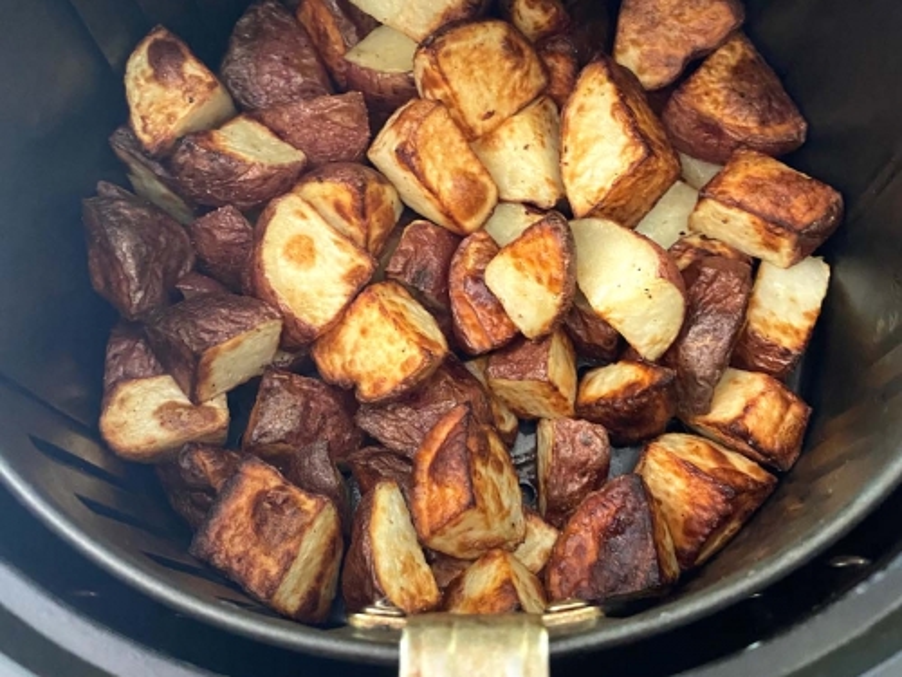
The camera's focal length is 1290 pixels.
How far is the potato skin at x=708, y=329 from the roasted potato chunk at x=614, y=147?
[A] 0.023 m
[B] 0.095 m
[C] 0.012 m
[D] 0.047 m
[D] 0.047 m

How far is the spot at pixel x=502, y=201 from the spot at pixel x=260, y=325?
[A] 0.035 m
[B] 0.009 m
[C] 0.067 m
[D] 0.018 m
[C] 0.067 m

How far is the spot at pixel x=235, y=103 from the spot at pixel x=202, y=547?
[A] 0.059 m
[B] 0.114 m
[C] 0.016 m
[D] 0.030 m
[B] 0.114 m

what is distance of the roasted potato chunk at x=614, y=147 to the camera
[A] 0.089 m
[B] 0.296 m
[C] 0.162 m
[B] 0.296 m

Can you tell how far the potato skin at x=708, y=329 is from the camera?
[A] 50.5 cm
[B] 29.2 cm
[B] 29.2 cm

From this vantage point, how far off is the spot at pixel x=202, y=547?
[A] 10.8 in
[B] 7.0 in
[A] 10.8 in

